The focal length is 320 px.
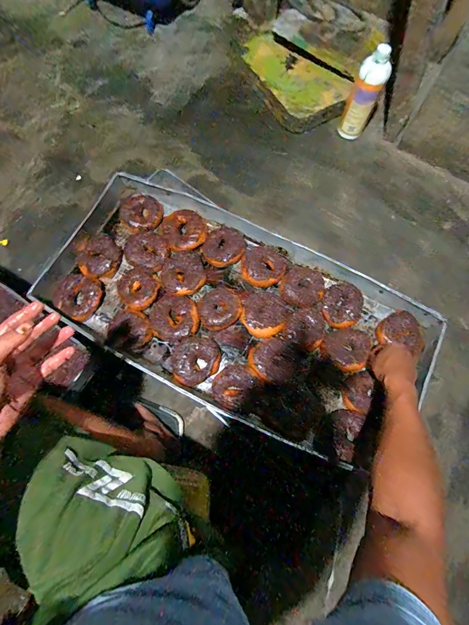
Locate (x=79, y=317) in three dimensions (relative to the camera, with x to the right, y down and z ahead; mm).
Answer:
(-341, 12, 693)

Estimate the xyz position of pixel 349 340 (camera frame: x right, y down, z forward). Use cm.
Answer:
(24.7, 5.9, 67.7)

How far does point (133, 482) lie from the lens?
0.468 metres

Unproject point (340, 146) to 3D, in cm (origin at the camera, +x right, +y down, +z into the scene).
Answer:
(34.6, -54.3, 103.0)

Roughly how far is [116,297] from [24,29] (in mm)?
1149

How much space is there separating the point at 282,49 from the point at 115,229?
87.6 cm

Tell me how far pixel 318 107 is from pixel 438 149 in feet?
1.258

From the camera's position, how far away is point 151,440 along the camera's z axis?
0.655 m

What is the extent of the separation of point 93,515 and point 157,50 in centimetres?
144.5

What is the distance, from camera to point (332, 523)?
1.846 feet

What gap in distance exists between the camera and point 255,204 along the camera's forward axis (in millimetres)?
994

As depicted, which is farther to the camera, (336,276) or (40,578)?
(336,276)

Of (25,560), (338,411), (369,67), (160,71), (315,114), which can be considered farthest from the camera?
(160,71)

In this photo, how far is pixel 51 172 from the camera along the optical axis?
1.004 meters

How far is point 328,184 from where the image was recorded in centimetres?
100.9

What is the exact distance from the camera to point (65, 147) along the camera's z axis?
101.0 cm

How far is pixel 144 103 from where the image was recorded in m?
1.102

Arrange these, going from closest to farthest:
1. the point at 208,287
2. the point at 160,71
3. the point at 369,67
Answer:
the point at 208,287 → the point at 369,67 → the point at 160,71

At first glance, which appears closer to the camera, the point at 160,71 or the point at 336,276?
the point at 336,276

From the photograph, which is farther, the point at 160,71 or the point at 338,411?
the point at 160,71

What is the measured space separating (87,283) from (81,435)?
0.359m

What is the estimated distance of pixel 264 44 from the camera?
42.39 inches

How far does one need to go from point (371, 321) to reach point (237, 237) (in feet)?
1.189
